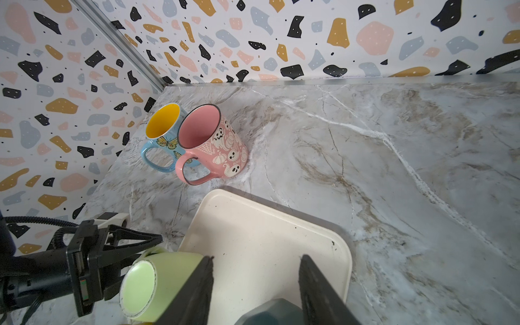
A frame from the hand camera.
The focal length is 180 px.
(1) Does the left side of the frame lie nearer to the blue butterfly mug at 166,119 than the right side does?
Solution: yes
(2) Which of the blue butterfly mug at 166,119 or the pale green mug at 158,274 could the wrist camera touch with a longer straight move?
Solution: the blue butterfly mug
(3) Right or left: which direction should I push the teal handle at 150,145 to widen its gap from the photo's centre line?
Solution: left
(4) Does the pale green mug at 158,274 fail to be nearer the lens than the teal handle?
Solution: no
